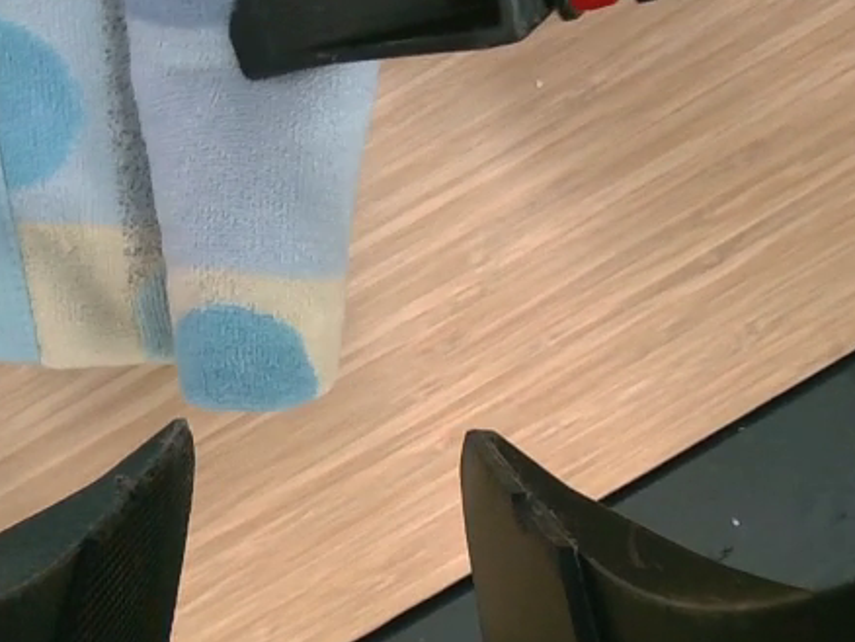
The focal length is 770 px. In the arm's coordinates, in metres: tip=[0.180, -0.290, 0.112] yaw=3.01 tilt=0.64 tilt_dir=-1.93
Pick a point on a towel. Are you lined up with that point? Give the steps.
Towel: pixel (147, 203)
Spot straight below the gripper: (299, 370)
Error right in the image ~ -0.038 m
Error up in the image ~ 0.042 m
Image right, in the arm's axes = (cos(yaw), sin(yaw)) = (cos(3.01), sin(3.01)) = (-0.991, 0.131)
Image up, in the arm's axes = (-sin(yaw), cos(yaw)) = (-0.131, -0.991)
Move = error right * image right + error up * image up = -0.038 * (-0.991, 0.131) + 0.042 * (-0.131, -0.991) = (0.032, -0.047) m
Goal = tip + move = (0.180, -0.290) + (0.032, -0.047) = (0.212, -0.337) m
Length of the move = sqrt(0.032**2 + (-0.047)**2) = 0.057 m
Lined up (within 0.02 m)? 0.057 >= 0.02, so no
